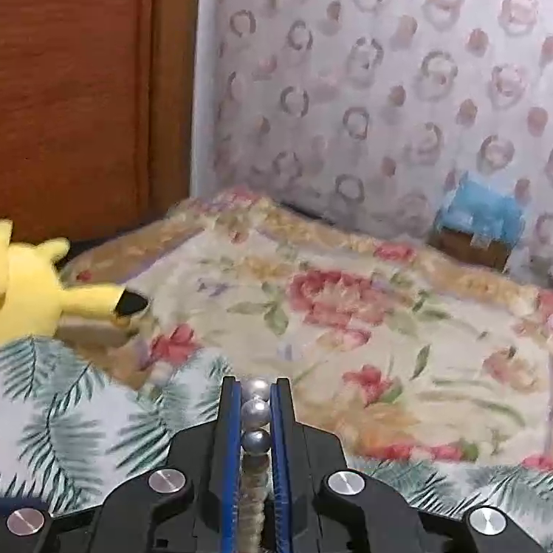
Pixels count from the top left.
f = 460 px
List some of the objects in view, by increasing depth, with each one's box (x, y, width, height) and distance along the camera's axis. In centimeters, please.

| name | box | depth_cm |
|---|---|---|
| wooden cabinet | [430, 227, 82, 45] | 168.7 |
| blue plastic bag | [436, 173, 87, 74] | 177.1 |

